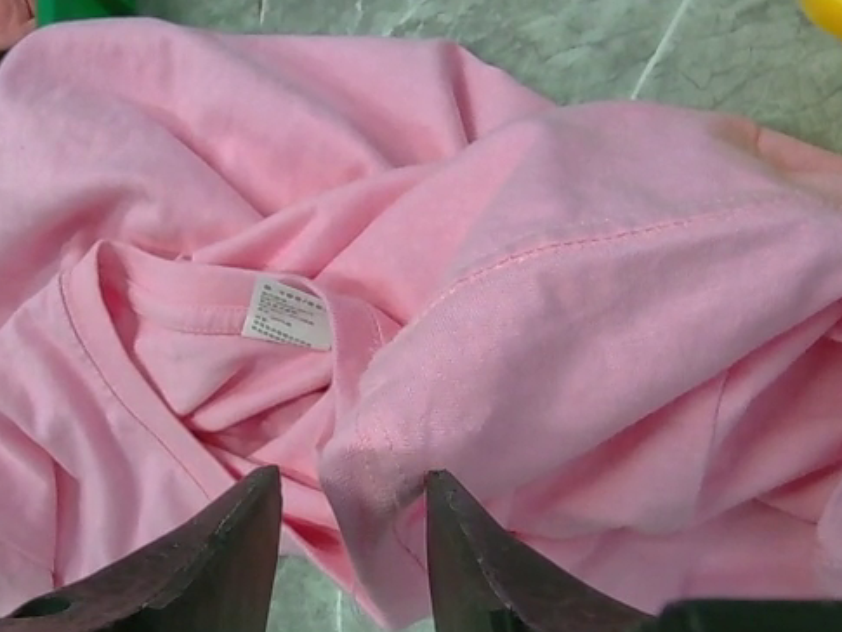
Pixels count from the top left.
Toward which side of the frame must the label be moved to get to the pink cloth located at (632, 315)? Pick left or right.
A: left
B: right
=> B
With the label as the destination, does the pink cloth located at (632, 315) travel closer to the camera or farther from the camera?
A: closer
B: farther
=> B
